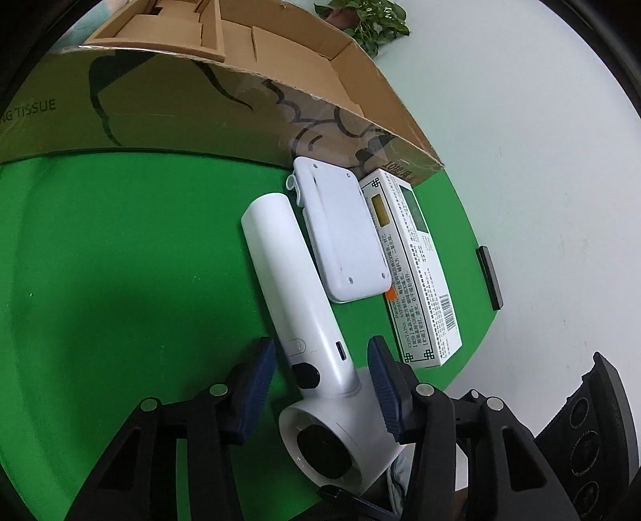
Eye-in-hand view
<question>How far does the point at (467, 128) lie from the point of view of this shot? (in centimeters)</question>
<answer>62.3 cm.</answer>
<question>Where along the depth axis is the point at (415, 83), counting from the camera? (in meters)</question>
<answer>0.736 m.</answer>
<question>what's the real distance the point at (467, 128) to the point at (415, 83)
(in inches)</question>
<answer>12.6 in.</answer>
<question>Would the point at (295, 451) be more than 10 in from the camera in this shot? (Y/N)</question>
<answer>N.</answer>
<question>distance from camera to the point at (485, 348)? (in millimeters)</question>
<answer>615 mm.</answer>
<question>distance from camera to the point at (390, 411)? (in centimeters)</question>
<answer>7.7 cm.</answer>
